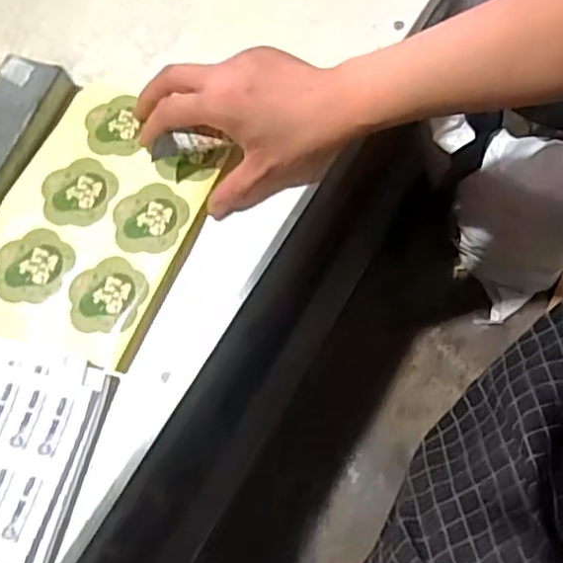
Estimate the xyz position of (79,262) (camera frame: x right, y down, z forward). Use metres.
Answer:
(-0.138, -0.017, 0.491)

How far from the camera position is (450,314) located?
3.178 ft

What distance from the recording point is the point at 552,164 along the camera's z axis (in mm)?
643

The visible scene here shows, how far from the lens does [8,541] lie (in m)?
0.45

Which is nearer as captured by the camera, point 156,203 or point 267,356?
point 156,203

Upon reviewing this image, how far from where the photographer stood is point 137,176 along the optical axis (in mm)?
502

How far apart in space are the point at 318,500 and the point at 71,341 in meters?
0.57

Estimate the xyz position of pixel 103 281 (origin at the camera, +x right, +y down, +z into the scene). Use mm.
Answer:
(-120, -4, 484)

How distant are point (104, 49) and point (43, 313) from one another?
23.1cm

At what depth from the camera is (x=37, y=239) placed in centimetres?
49.9

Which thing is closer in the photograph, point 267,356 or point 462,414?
point 462,414

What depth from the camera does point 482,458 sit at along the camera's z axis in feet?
1.53

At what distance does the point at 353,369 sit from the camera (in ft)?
3.22

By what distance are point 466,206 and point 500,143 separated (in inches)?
7.33

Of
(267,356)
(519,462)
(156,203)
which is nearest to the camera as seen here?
(519,462)

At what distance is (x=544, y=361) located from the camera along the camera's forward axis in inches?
17.93

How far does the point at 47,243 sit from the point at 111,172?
67 mm

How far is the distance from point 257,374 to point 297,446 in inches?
4.58

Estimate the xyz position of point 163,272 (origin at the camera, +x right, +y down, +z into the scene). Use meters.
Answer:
(-0.079, -0.010, 0.478)

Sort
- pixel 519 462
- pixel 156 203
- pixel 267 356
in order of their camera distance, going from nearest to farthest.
pixel 519 462, pixel 156 203, pixel 267 356

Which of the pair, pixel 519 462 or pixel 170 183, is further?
pixel 170 183

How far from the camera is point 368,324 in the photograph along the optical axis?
97.5cm

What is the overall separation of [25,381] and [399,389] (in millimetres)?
562
